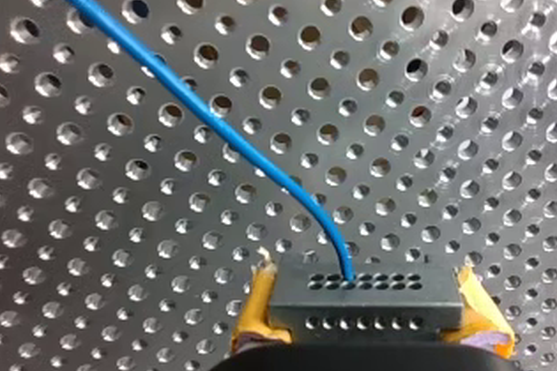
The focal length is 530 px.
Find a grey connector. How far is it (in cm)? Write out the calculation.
Location: (366, 308)
Endpoints: (273, 296), (460, 305)
Apparent size = sqrt((460 - 273)**2 + (305 - 296)**2) = 187 px
Real size ~ 4.0 cm
Depth = focal length * real size / apparent size = 530 * 4.0 / 187 = 11.3 cm
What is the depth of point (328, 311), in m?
0.113
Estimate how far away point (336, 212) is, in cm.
24.8
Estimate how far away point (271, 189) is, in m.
0.235
